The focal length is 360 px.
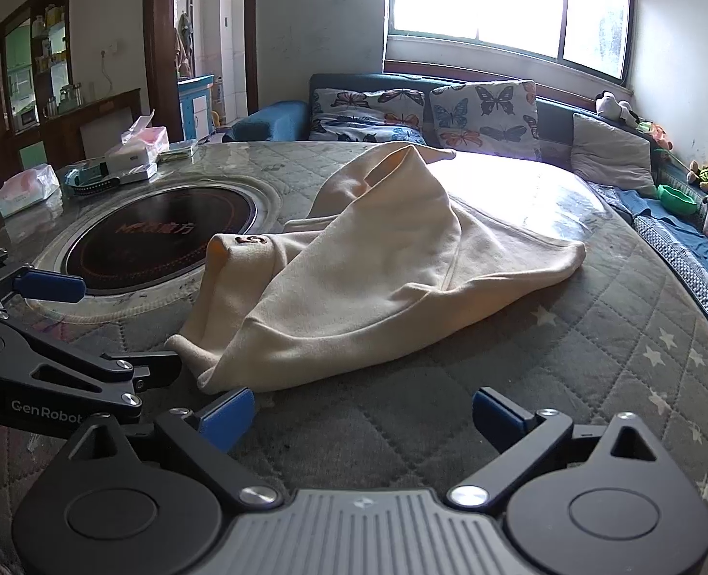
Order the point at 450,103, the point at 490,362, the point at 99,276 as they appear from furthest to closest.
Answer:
1. the point at 450,103
2. the point at 99,276
3. the point at 490,362

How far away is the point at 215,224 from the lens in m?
0.357

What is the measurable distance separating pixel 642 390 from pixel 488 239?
0.620ft

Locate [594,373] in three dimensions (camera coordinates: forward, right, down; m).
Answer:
(0.191, 0.156, 0.054)

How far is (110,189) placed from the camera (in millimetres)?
455

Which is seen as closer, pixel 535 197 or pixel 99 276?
pixel 99 276

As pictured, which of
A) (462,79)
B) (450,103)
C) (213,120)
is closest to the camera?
(450,103)

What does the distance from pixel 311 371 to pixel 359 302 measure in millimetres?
61

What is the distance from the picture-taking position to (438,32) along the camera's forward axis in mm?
2185

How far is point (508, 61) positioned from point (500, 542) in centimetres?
292.7

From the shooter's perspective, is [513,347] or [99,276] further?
[99,276]

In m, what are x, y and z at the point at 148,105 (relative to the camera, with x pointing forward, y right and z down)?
(2.050, -1.485, -1.329)

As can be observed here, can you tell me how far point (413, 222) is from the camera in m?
0.294

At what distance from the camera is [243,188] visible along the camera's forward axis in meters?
0.432

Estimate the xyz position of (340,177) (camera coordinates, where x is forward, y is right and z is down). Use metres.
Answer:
(0.328, -0.013, -0.103)

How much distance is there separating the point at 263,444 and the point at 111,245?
11.89 inches

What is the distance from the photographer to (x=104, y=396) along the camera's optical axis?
0.326ft

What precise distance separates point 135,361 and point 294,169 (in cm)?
38.9

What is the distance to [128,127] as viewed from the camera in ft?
6.855

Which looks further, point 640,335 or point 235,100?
point 235,100

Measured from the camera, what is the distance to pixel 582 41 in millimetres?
1931

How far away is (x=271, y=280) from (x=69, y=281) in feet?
0.473

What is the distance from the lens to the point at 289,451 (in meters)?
0.159
